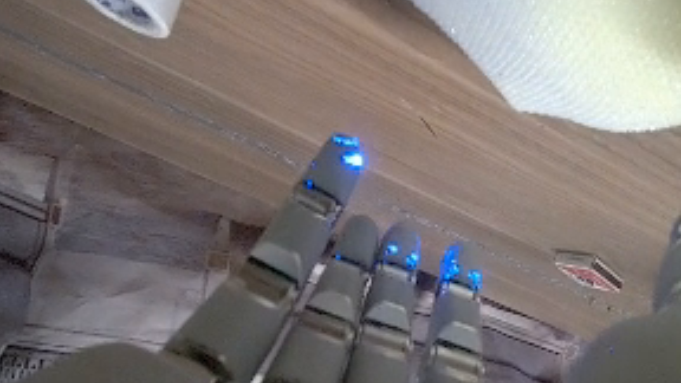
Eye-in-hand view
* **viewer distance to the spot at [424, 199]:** 42.9 cm.
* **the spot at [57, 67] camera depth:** 50.0 cm.
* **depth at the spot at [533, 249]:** 43.8 cm.
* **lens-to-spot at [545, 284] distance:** 53.6 cm.
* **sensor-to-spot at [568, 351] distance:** 79.5 cm.
